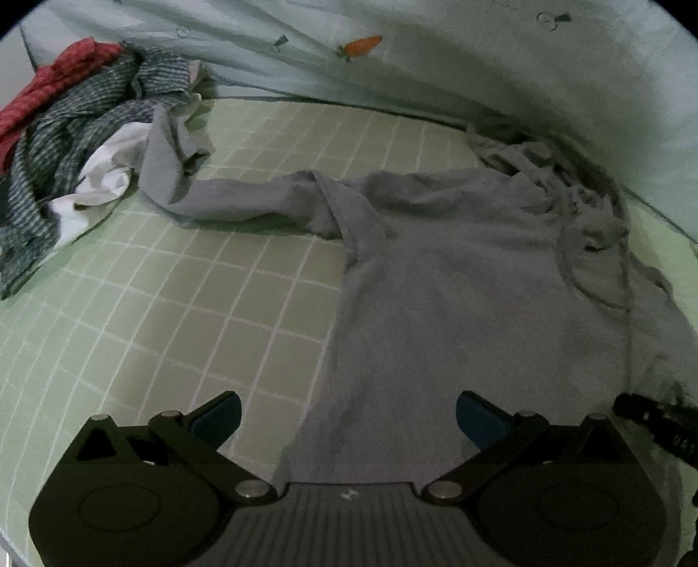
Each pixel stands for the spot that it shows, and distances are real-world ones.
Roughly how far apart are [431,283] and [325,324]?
89mm

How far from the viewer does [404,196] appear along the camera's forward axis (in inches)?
11.32

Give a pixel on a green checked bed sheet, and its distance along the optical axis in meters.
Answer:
(183,314), 0.229 meters

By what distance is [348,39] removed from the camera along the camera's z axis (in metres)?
0.327

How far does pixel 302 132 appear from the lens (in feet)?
1.281

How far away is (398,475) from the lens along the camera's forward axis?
173mm

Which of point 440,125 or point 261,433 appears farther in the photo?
point 440,125

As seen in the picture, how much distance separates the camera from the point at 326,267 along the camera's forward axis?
0.861 feet

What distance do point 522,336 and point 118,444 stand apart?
0.255m

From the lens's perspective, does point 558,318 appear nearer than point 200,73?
Yes

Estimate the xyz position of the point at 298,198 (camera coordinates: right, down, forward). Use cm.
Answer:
(-5.0, -9.7, 26.9)

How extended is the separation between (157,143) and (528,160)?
17.61 inches

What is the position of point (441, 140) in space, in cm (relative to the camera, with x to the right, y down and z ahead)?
(12.5, -23.9, 40.1)

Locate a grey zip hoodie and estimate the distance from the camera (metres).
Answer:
[458,284], 0.249 metres

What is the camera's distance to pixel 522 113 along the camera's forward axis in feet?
1.159

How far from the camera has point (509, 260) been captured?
0.266 m

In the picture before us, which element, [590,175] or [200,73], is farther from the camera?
[200,73]

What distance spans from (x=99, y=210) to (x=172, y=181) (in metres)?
0.104

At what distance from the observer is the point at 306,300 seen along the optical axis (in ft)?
0.797
